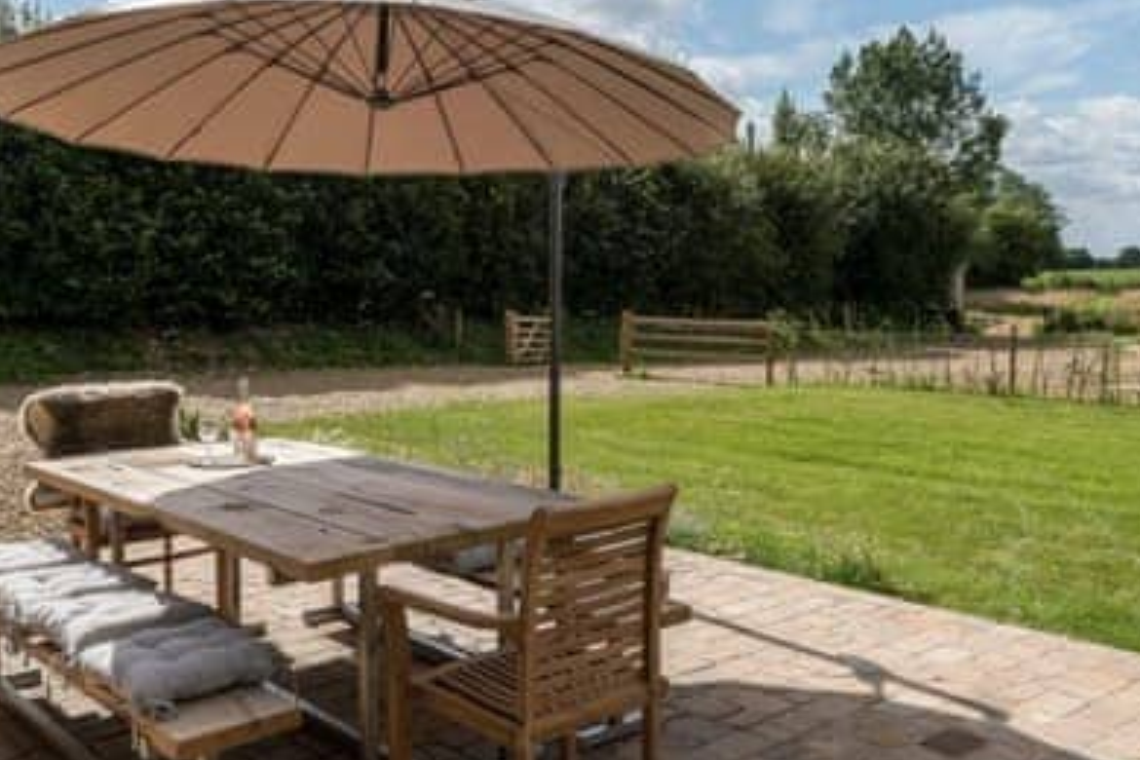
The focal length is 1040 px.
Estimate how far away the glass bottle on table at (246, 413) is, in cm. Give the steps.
Opposite edges: (242, 375), (245, 461)
True size ≈ 30.8 cm
Size in pixels = √((245 - 242)² + (461 - 375)²) = 86 px
Distance = focal length · true size / size in pixels = 1040 · 30.8 / 86 = 372.5 cm
